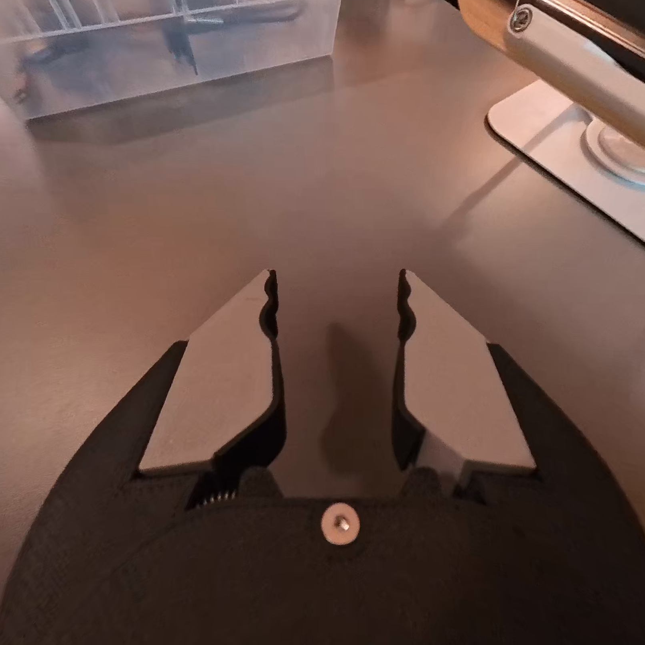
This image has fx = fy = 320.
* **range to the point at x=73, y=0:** 7.6 inches
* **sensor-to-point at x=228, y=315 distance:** 4.1 inches
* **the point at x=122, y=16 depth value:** 8.3 inches
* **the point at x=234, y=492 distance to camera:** 2.8 inches
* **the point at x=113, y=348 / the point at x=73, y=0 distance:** 8.4 inches
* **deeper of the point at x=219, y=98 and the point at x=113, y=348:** the point at x=219, y=98
